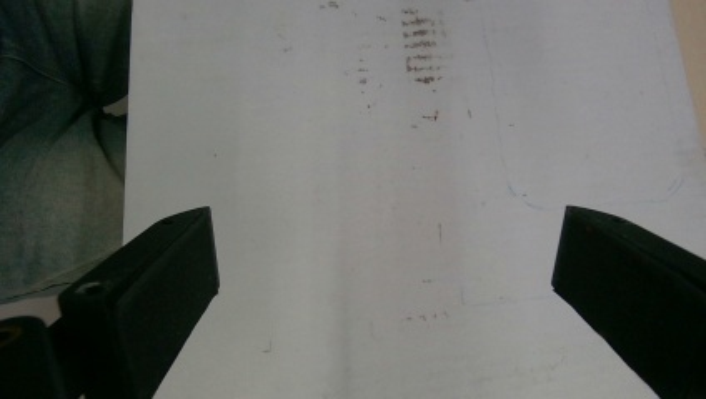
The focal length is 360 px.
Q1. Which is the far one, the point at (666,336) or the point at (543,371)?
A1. The point at (543,371)

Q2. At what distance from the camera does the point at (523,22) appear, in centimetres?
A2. 33.5 centimeters

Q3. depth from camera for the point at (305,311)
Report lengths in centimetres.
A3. 26.7 centimeters

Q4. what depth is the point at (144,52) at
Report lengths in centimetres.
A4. 28.4 centimeters

